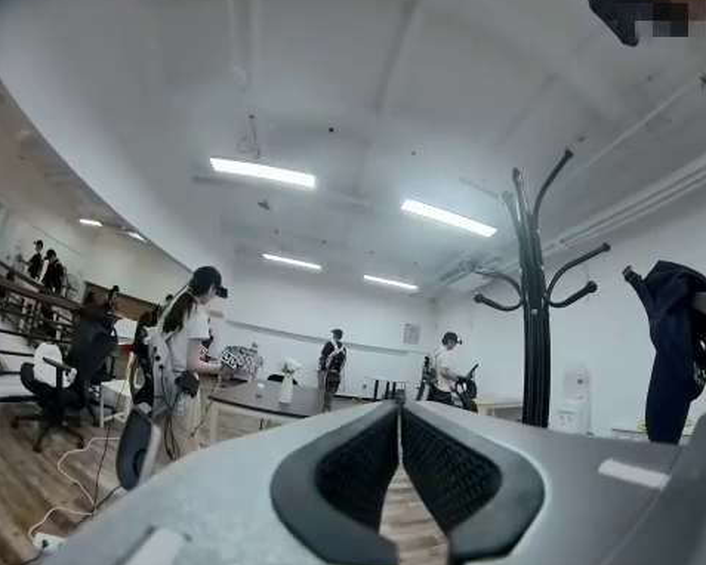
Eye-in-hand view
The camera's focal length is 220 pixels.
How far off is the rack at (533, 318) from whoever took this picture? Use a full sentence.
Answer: The rack at (533, 318) is at a depth of 0.36 metres.
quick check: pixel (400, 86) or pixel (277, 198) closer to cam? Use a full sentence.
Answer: Measured from the camera, the closer of pixel (400, 86) and pixel (277, 198) is pixel (400, 86).
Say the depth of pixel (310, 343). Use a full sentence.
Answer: The distance between the lens and pixel (310, 343) is 5.49 metres.
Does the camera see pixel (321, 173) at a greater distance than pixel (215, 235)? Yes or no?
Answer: no
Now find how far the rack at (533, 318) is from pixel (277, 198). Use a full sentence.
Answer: The straight-line distance between pixel (277, 198) and the rack at (533, 318) is 4.21 metres.
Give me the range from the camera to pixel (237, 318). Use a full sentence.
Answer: The range from the camera to pixel (237, 318) is 5.46 metres.
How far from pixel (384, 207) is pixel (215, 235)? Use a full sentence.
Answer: The 3D distance between pixel (215, 235) and pixel (384, 207) comes to 3.67 metres.
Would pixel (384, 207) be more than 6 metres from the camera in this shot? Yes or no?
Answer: no
